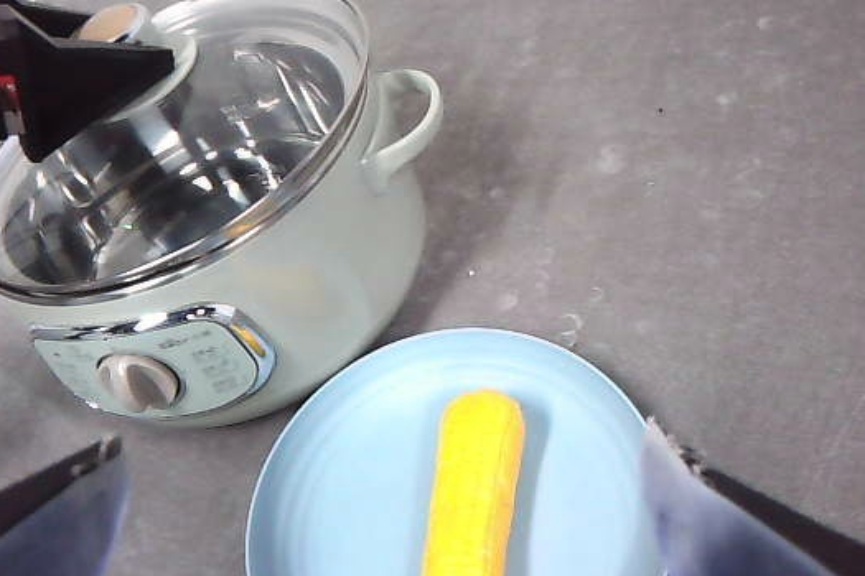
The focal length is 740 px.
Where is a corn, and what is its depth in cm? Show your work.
Location: (481, 430)
Endpoints: (429, 530), (506, 541)
Apparent span = √((506 - 429)² + (541 - 530)²) = 78 px
Physical span ≈ 3.4 cm
Depth = focal length · physical span / apparent span = 740 · 3.4 / 78 = 32.3 cm
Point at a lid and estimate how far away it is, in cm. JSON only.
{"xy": [170, 180], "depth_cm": 50.7}
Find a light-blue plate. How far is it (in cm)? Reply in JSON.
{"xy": [338, 514], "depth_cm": 38.0}
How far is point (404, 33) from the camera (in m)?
0.65
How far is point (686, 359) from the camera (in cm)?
38.4
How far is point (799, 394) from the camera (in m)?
0.35
